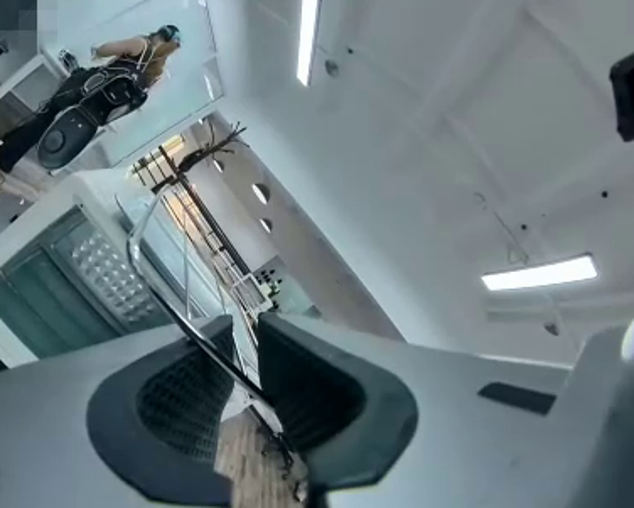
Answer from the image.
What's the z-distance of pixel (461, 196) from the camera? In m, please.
3.21
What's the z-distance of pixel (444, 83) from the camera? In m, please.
2.36
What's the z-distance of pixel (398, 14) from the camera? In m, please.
2.01
